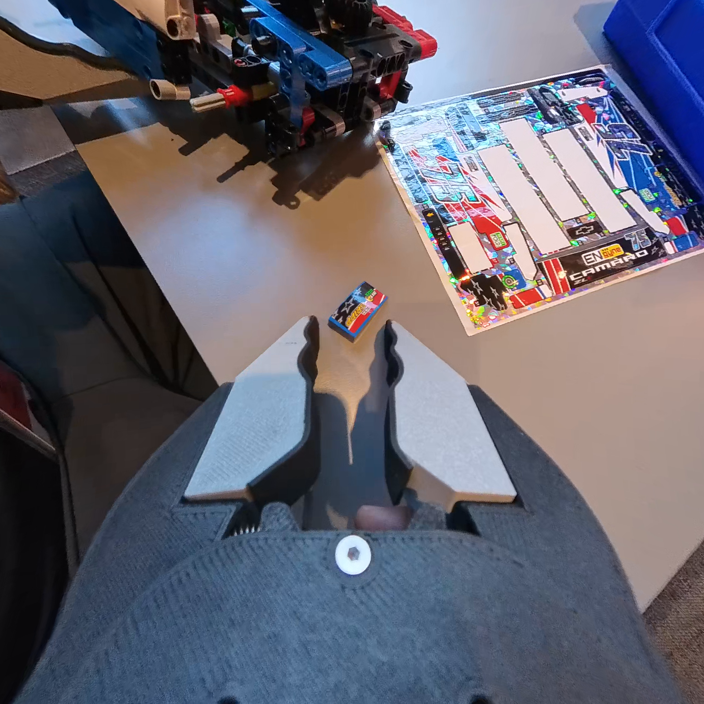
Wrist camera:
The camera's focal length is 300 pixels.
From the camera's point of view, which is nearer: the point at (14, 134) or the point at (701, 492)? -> the point at (701, 492)
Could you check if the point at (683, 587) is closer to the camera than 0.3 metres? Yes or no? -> no
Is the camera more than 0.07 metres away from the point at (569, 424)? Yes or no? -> yes
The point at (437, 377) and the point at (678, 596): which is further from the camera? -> the point at (678, 596)
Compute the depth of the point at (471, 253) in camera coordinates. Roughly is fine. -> 0.17 metres
